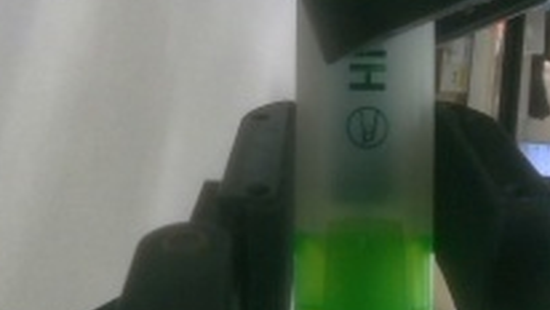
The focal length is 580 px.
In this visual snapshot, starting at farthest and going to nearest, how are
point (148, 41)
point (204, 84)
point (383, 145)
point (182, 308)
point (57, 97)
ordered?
point (204, 84) → point (148, 41) → point (57, 97) → point (383, 145) → point (182, 308)

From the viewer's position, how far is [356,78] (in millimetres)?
81

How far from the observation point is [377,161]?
80 mm

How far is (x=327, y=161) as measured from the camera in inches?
3.20

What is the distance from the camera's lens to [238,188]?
7.4cm

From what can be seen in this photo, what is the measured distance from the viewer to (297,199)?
84mm

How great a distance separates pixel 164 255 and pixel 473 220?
3.8 centimetres

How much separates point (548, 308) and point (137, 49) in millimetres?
141

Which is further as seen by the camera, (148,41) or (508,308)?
(148,41)

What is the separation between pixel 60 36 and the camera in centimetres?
14.5

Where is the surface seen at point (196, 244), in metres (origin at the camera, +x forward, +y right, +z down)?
(0.067, -0.009, 0.010)

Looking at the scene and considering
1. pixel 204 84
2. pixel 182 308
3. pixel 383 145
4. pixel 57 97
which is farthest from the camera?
pixel 204 84

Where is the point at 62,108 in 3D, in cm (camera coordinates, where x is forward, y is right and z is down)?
(14.9, -5.3, -1.2)

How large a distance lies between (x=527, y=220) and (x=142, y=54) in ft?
0.452

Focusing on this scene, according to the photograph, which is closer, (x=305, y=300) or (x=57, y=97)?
(x=305, y=300)

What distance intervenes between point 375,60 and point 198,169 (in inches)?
5.70

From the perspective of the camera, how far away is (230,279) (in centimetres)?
6.3

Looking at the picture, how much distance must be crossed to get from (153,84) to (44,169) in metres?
0.051

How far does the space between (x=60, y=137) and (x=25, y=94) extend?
0.053 ft

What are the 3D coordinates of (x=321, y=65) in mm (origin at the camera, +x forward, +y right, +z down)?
(83, 7, -13)

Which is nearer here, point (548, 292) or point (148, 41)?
point (548, 292)

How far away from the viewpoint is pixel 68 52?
14.9cm

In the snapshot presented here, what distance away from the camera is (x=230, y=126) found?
0.789ft
